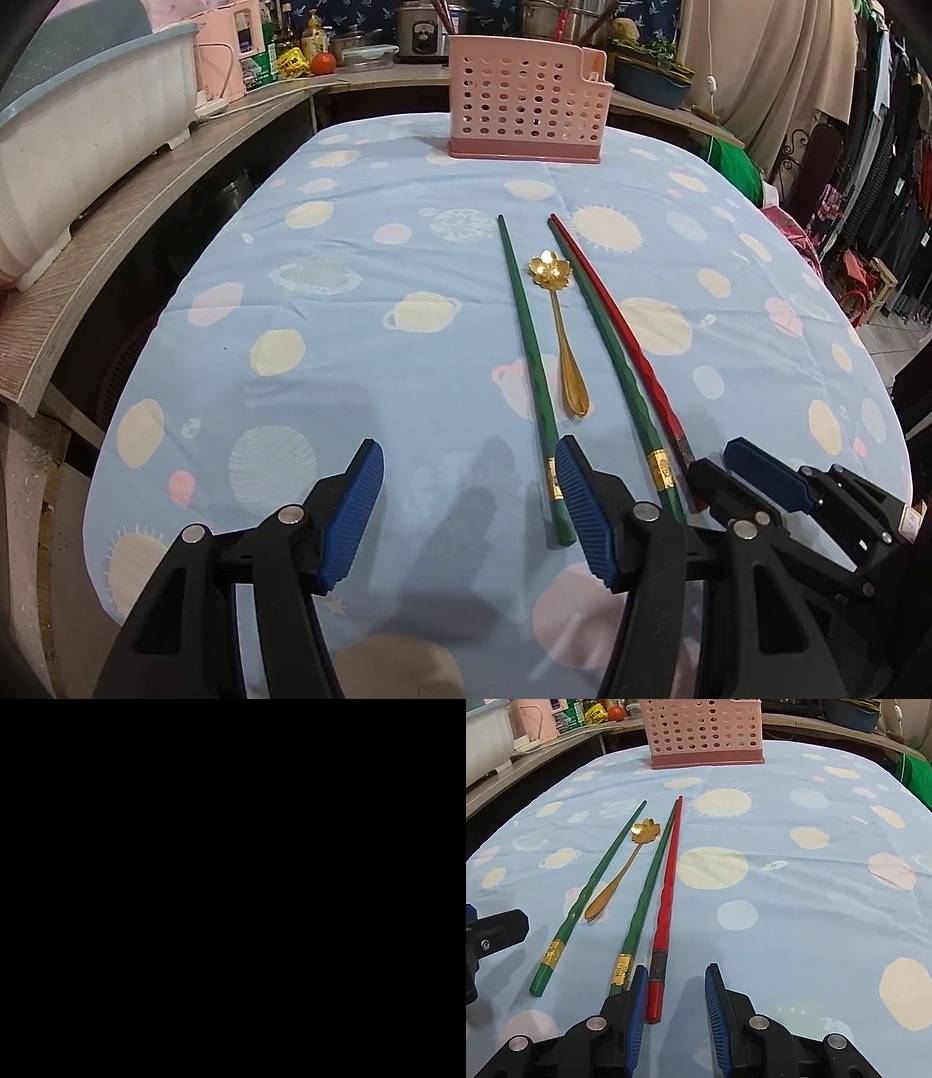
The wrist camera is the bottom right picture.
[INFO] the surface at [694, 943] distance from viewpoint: 14.5 cm
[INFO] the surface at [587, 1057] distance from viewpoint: 5.6 cm
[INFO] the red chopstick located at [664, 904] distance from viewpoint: 16.7 cm
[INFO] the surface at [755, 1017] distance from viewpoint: 7.8 cm
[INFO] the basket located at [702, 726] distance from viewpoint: 34.2 cm
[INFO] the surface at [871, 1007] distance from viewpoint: 10.3 cm
